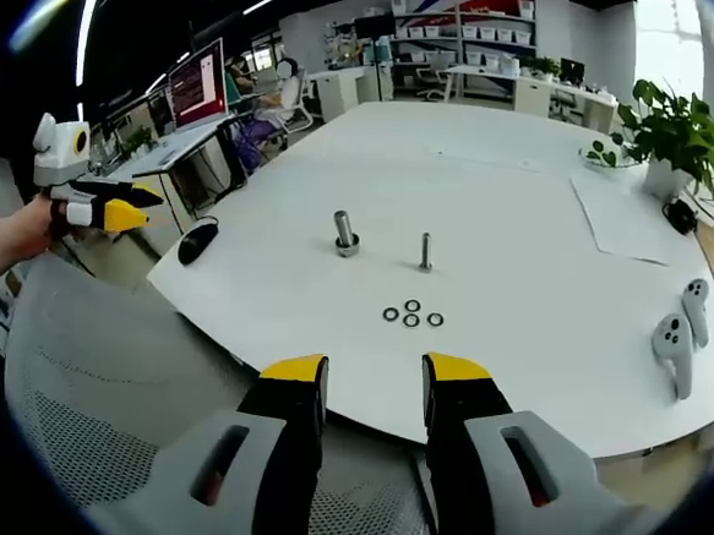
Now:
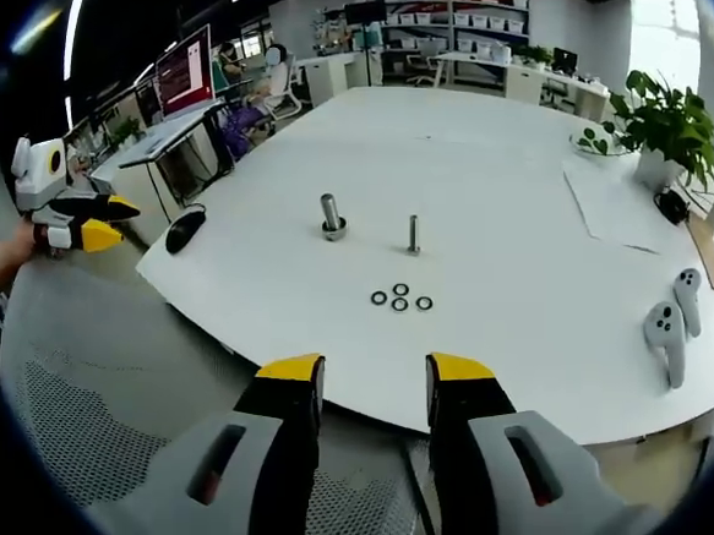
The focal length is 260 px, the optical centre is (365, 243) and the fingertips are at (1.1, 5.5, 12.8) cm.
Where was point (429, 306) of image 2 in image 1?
[440, 322]
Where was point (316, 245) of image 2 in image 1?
[329, 261]
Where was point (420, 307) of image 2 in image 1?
[431, 323]
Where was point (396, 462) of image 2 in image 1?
[404, 474]
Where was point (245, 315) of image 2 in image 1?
[257, 328]
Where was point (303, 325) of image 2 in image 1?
[314, 339]
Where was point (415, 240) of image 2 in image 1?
[427, 257]
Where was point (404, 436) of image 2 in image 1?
[412, 449]
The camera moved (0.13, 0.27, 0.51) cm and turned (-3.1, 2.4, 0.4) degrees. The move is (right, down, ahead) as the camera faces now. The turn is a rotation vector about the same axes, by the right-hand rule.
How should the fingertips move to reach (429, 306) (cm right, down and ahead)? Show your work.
Match in image 1: (440, 322)
Lens distortion: small
Without the rotation = (440, 322) rotated by (3.1, -2.4, -0.4) degrees = (428, 306)
Parallax in x = 428 - 429 = -1 px, too small to triangulate
Depth by eye ~ 28.0 cm
Right of the camera ~ 7.2 cm
Down from the camera ~ 7.1 cm
Offset = (right, down, depth) - fingertips = (7.2, 7.1, 28.0) - (1.1, 5.5, 12.8) = (6.1, 1.6, 15.2) cm
Between the fingers? no
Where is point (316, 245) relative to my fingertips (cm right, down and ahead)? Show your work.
Match in image 1: (329, 261)
Lens distortion: small
Without the rotation = (329, 261) rotated by (3.1, -2.4, -0.4) degrees = (318, 247)
Parallax in x = 318 - 316 = 2 px, too small to triangulate
Depth by eye ~ 37.3 cm
Right of the camera = (x - centre x) * depth / focal length = (316 - 365) * 37.3 / 260 = -7.0 cm
Down from the camera = (y - centre y) * depth / focal length = (245 - 243) * 37.3 / 260 = 0.3 cm
Offset = (right, down, depth) - fingertips = (-7.0, 0.3, 37.3) - (1.1, 5.5, 12.8) = (-8.1, -5.2, 24.5) cm
Between the fingers? no
